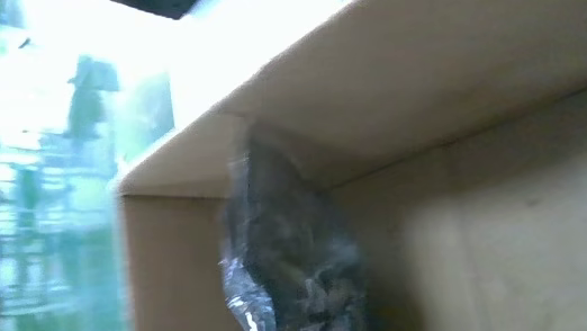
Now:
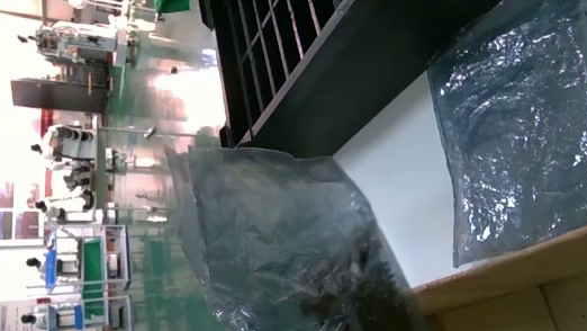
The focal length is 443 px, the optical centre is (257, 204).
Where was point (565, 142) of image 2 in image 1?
out of view
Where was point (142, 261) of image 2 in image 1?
[11, 191]
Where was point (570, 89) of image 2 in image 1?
out of view
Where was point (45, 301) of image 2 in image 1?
out of view
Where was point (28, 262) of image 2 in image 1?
out of view
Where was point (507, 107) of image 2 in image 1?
out of view
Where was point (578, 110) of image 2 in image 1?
out of view
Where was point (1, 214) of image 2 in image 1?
out of view
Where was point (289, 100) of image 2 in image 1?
out of view
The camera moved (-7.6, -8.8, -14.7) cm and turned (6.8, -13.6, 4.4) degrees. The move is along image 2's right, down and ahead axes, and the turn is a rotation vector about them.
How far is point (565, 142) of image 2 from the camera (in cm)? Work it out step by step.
Match in image 1: out of view, so can't triangulate
Estimated depth ≈ 35.1 cm
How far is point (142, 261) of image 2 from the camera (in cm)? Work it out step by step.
Match in image 1: (11, 191)
Lens distortion: small
Without the rotation = (11, 191) rotated by (-6.8, 13.6, -4.4) degrees = (135, 256)
Disparity in x = 135 - 142 = -7 px, too small to triangulate
Estimated depth ≈ 583.0 cm
